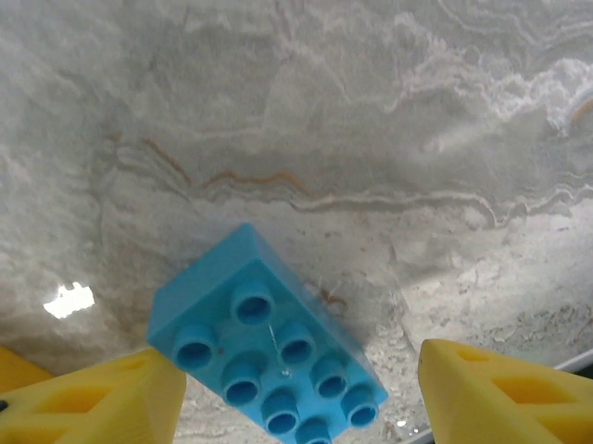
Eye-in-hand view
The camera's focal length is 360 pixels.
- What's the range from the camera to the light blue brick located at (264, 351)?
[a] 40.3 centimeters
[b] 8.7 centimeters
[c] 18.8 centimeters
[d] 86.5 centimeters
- [b] 8.7 centimeters
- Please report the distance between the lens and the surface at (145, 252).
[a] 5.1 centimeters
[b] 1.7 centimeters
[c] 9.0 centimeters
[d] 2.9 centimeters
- [c] 9.0 centimeters
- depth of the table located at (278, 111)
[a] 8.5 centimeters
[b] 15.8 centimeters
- [a] 8.5 centimeters
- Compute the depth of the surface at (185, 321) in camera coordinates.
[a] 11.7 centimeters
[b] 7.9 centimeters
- [b] 7.9 centimeters
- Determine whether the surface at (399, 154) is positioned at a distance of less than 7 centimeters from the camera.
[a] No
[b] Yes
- [a] No
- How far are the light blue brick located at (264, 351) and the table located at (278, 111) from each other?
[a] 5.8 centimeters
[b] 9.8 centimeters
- [a] 5.8 centimeters
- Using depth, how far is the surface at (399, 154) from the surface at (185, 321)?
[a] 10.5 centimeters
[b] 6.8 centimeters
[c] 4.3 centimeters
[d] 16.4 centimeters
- [b] 6.8 centimeters
